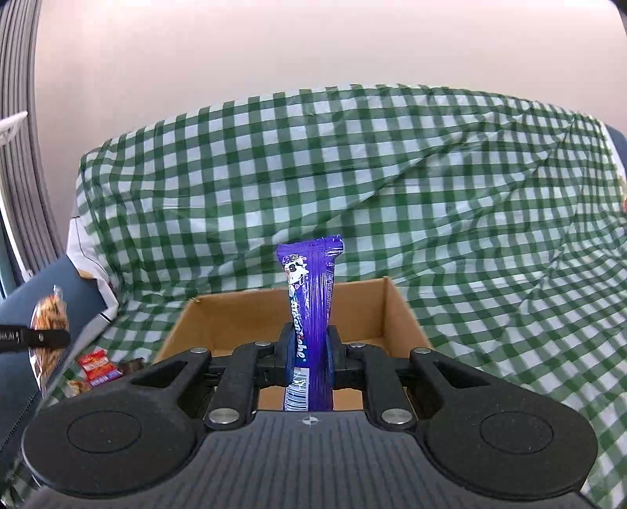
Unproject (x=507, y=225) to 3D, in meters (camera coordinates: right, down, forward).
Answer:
(0.489, -0.094, 0.604)

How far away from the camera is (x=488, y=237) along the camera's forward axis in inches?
23.89

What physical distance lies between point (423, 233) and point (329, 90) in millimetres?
392

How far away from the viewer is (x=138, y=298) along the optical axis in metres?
0.637

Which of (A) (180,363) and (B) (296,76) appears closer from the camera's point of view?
(A) (180,363)

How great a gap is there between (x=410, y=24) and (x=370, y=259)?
2.263 ft

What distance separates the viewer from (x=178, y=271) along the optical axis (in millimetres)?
642

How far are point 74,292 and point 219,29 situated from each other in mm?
769

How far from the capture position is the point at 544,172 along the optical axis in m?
0.588

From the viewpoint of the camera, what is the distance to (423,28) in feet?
1.937

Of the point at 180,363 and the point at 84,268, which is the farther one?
the point at 84,268

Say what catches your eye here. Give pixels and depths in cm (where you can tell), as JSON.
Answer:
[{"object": "green checked cloth", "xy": [353, 176], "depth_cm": 60.4}, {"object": "cracker bag", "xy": [49, 313]}, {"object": "box", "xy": [248, 320], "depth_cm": 40.6}, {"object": "purple chocolate bar", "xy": [312, 298], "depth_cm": 13.6}]

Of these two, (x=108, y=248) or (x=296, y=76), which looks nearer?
(x=108, y=248)

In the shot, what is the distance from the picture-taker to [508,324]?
1.401ft

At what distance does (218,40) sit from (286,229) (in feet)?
1.912

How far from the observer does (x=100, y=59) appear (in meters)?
0.590

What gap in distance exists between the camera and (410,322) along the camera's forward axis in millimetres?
317

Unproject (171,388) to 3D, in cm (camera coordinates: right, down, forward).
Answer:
(-3.5, 3.2, 6.4)
